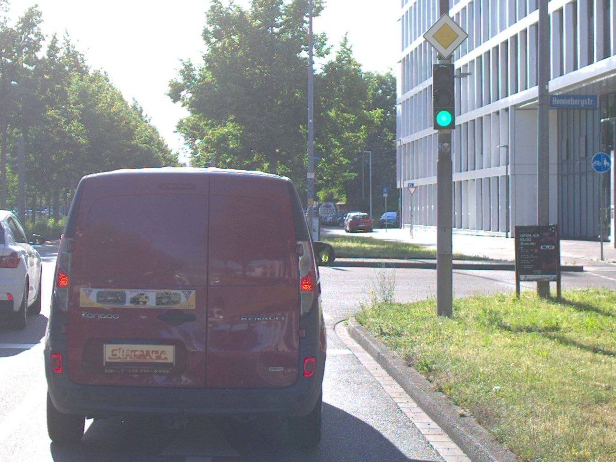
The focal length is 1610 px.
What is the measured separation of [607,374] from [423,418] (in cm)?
240

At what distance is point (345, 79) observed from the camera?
6271 centimetres

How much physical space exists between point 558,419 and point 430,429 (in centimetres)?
110

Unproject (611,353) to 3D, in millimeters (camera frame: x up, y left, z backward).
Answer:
(-1172, -2933, -15701)

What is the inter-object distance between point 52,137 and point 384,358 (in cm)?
5247

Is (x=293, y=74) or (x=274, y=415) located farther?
(x=293, y=74)

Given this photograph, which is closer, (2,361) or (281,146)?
(2,361)

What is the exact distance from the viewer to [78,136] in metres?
73.1

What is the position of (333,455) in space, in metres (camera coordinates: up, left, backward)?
(-1.39, -0.16, -10.08)

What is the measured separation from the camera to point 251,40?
65880 millimetres

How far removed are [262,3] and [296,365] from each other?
56417 mm

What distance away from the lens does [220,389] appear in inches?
374

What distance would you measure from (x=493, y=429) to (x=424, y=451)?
541 millimetres

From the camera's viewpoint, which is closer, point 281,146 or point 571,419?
point 571,419

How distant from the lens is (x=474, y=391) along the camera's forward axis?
12181 mm

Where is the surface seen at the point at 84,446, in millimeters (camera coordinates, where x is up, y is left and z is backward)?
(-1325, 1383, -9922)

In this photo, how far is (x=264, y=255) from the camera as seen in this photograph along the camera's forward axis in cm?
954

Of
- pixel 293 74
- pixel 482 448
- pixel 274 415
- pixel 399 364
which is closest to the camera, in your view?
pixel 274 415

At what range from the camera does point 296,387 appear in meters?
9.59

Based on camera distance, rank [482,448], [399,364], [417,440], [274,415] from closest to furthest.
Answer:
[274,415] → [482,448] → [417,440] → [399,364]

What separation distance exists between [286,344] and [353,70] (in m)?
53.7

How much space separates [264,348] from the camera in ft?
31.3

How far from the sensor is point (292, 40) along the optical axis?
208ft
